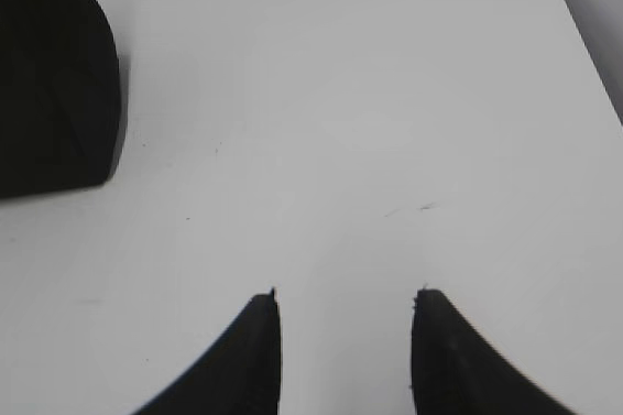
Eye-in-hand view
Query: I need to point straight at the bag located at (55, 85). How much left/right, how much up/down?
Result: left: 7.2 inches and up: 0.4 inches
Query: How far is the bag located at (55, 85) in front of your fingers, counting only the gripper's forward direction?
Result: 10.3 inches
